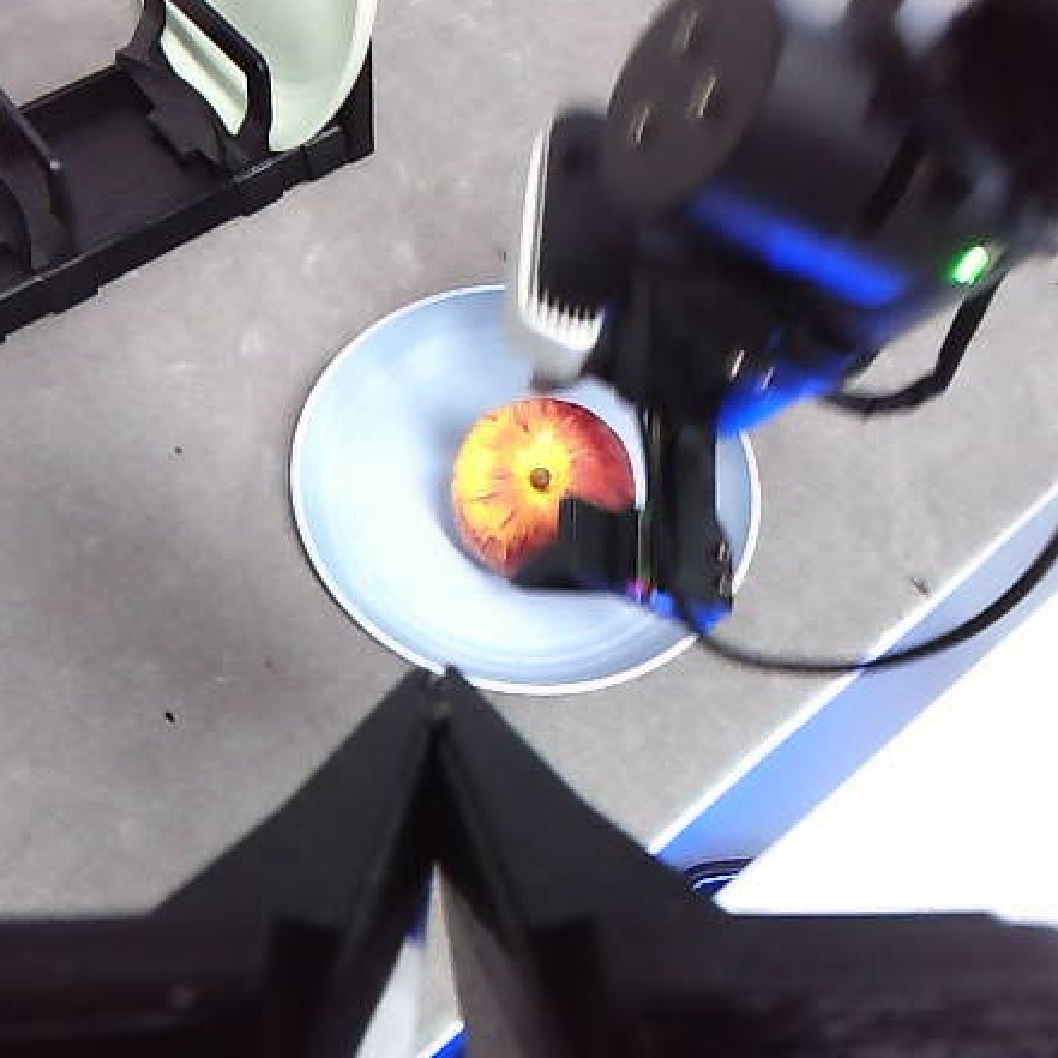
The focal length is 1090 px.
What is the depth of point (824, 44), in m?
0.240
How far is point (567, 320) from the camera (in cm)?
32.0
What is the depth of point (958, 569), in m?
0.470
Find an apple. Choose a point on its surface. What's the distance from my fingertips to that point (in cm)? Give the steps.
Where the fingertips would meet: pixel (442, 745), depth ≈ 12.3 cm
Apple: pixel (540, 452), depth ≈ 42.3 cm
Forward = object depth − fingertip depth = 42.3 − 12.3 = 30.0 cm
Right of the fingertips ≈ 4.1 cm
Down from the fingertips ≈ -4.2 cm
Distance = √(forward² + right² + down²) = √(30.0² + 4.1² + (-4.2)²) = 30.6 cm
